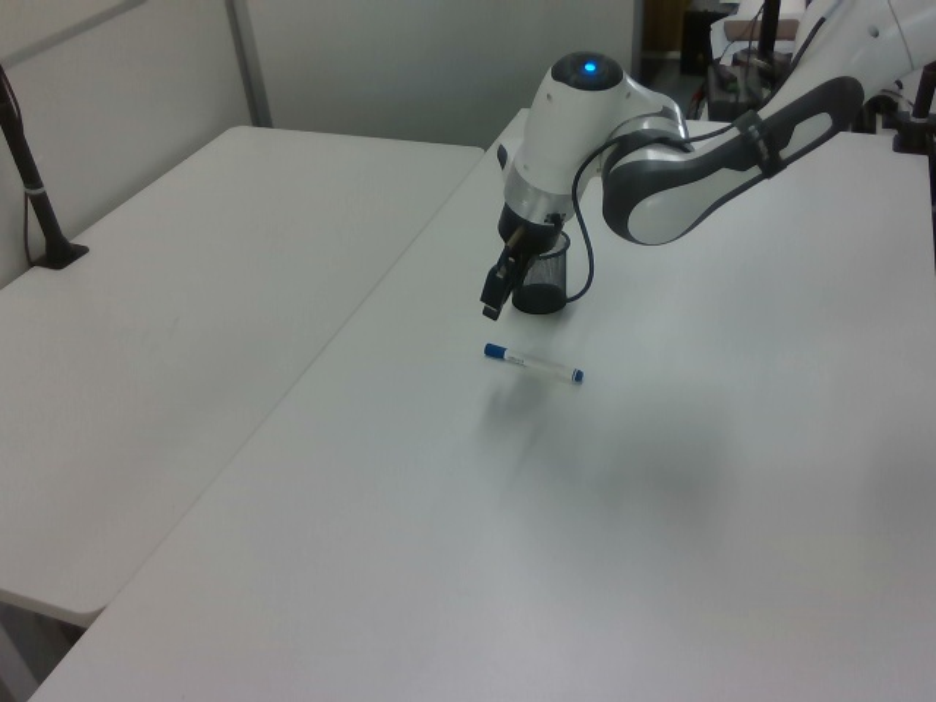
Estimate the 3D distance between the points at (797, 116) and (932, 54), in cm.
13.5
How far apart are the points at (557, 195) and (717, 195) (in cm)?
17.3
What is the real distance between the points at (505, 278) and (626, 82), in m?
0.26
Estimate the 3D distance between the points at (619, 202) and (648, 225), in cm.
3.7
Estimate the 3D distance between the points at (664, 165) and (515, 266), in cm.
24.5
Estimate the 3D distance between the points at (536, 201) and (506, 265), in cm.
10.6
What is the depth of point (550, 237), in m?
1.02
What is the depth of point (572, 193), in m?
0.96
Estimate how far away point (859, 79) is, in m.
0.82
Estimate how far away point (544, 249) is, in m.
1.04
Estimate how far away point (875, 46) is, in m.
0.81
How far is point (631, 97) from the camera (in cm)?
89.7
